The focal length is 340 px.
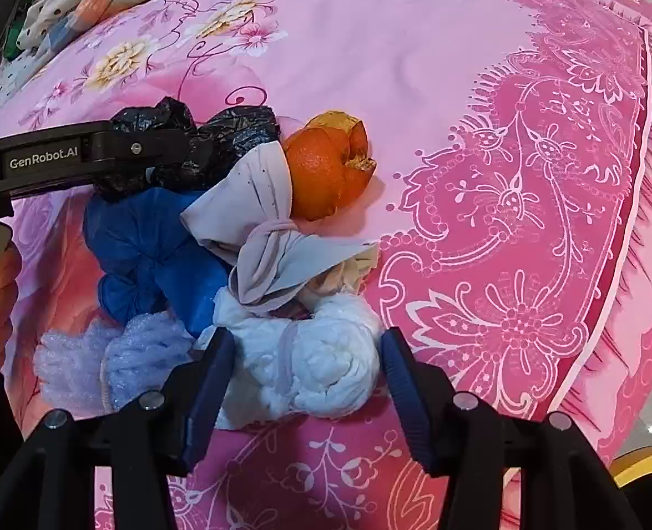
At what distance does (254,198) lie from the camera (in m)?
0.14

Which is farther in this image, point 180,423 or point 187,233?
point 187,233

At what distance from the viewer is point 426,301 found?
0.14m

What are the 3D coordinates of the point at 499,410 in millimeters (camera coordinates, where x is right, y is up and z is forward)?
(74, -62, 121)

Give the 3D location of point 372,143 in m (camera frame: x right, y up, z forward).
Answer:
(0.027, 0.069, 0.185)

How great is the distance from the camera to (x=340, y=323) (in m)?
0.11

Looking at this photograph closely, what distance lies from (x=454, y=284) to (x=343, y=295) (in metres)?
0.05

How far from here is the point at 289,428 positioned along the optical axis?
127mm

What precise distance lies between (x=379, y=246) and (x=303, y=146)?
0.06m

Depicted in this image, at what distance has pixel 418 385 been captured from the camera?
89mm

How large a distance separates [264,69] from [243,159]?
0.487 ft

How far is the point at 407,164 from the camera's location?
174 millimetres

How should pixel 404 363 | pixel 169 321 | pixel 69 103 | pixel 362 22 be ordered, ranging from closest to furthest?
pixel 404 363 → pixel 169 321 → pixel 362 22 → pixel 69 103

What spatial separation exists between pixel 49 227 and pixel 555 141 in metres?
0.36

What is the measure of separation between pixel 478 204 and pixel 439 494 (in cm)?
13.5

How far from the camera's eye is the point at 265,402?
0.12 meters

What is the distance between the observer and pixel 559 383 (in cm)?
12.2

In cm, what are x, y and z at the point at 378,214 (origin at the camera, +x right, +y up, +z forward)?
(2.6, 2.4, 16.3)

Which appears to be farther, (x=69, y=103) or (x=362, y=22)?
(x=69, y=103)

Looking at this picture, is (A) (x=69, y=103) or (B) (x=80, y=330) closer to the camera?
(B) (x=80, y=330)

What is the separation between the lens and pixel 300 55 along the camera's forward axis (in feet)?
0.79

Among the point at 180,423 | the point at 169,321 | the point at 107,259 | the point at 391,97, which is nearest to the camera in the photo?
the point at 180,423

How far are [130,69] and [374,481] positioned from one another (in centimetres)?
43.0
